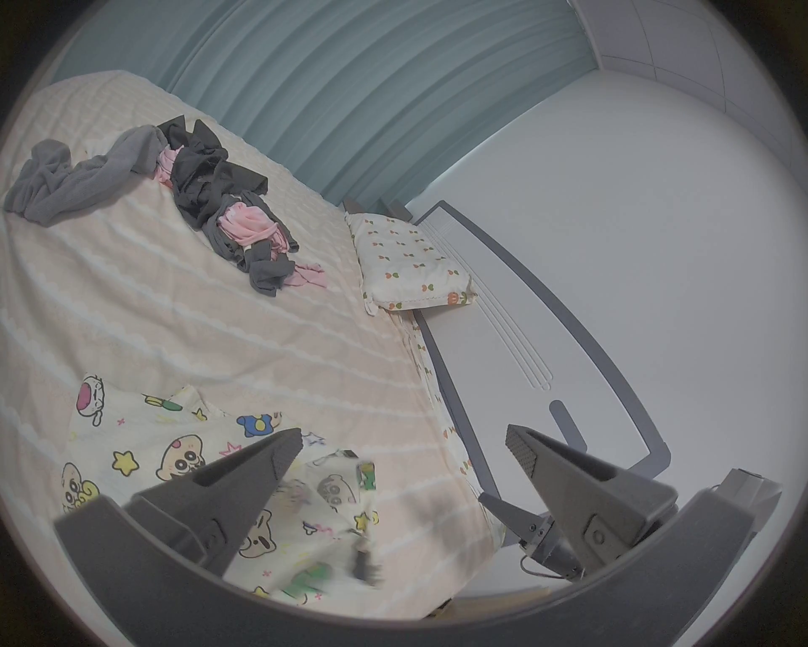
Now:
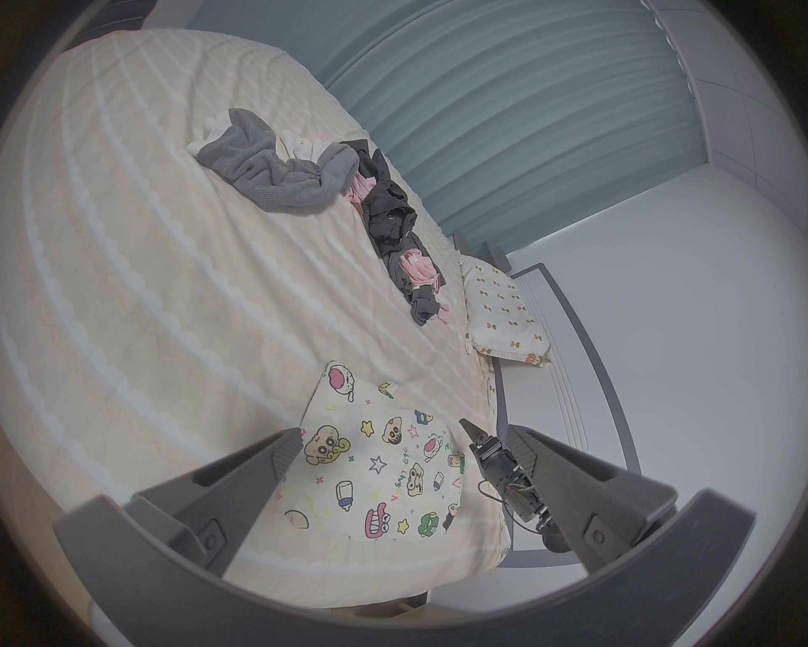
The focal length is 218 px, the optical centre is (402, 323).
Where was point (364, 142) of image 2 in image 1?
[179, 118]
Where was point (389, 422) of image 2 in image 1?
[172, 446]
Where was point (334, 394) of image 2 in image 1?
[78, 418]
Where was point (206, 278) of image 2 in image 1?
out of view
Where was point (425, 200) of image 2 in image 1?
[297, 171]
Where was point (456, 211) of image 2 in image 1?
[337, 174]
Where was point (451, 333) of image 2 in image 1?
[333, 296]
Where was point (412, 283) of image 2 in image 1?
[240, 245]
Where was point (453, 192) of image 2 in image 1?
[327, 154]
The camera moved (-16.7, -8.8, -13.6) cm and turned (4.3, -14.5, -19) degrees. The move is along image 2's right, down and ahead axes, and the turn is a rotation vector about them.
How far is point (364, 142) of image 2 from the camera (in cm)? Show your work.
In image 1: (179, 118)
Lens distortion: too large to triangulate
Depth ≈ 52.7 cm
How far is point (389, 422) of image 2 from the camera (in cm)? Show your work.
In image 1: (172, 446)
Lens distortion: too large to triangulate
Depth ≈ 29.2 cm
